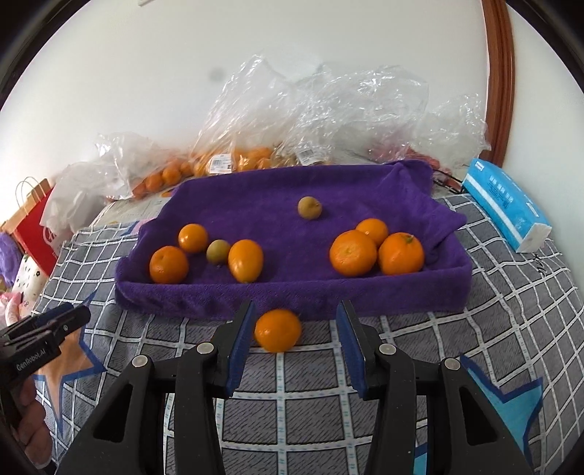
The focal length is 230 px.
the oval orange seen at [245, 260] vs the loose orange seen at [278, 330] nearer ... The loose orange.
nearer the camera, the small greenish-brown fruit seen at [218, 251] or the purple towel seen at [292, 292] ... The purple towel.
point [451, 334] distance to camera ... 5.7 inches.
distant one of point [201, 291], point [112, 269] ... Point [112, 269].
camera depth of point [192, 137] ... 16.6 inches.
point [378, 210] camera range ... 10.5 inches.
